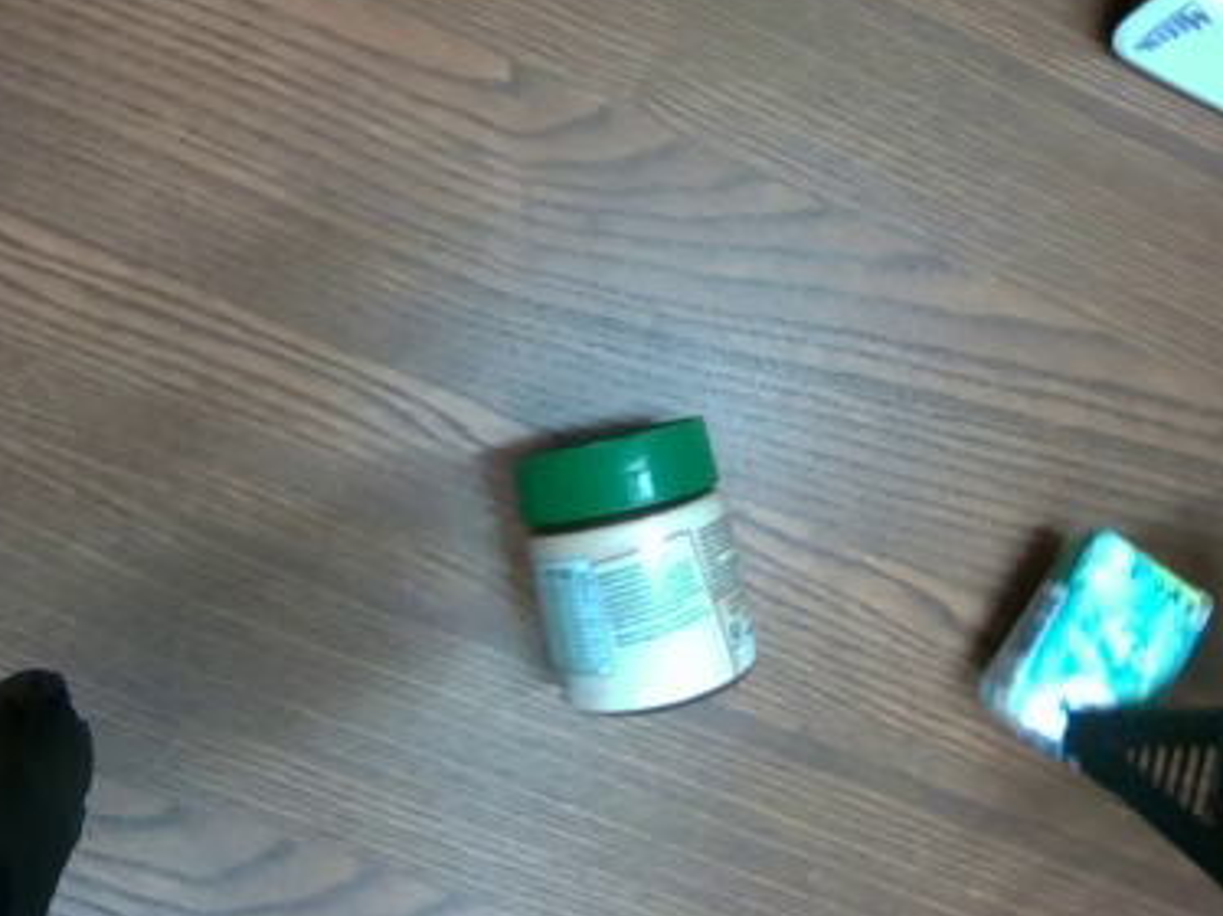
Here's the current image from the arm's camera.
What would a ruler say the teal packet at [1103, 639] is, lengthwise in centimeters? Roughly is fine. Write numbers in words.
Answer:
Eight centimetres
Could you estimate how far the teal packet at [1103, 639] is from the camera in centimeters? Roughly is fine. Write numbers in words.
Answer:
Thirty-nine centimetres
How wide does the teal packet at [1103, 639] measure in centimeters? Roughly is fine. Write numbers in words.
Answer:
Five centimetres
